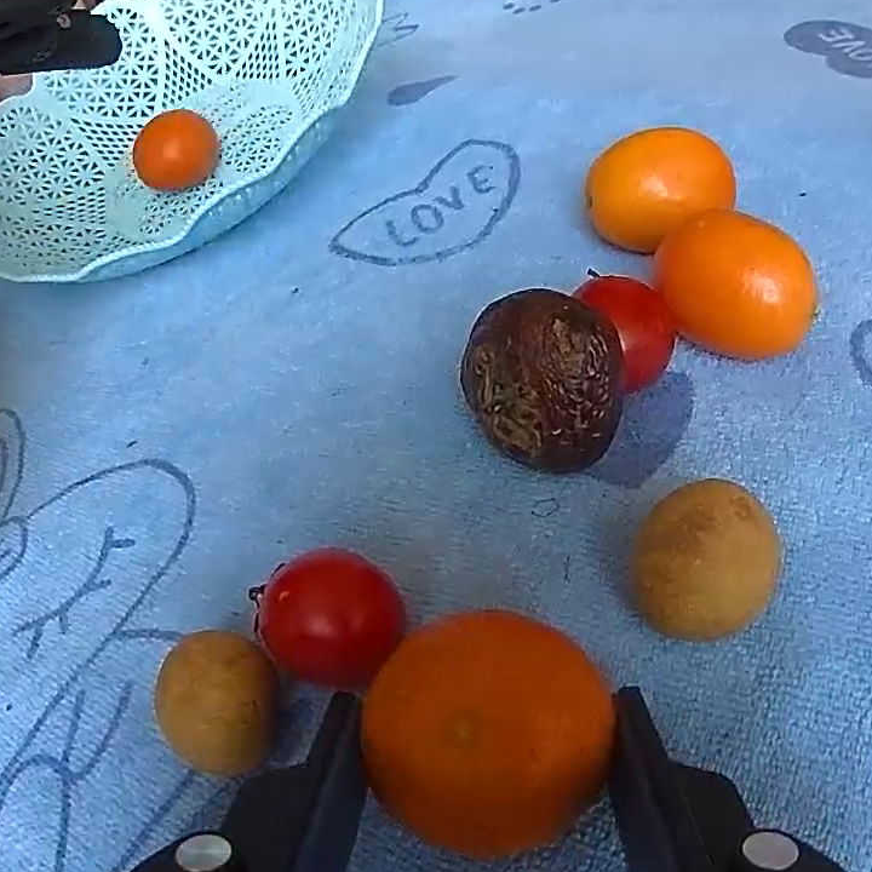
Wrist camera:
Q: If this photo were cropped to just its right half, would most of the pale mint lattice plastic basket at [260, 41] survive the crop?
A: no
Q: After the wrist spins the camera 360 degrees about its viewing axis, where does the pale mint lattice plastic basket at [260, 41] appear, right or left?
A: left
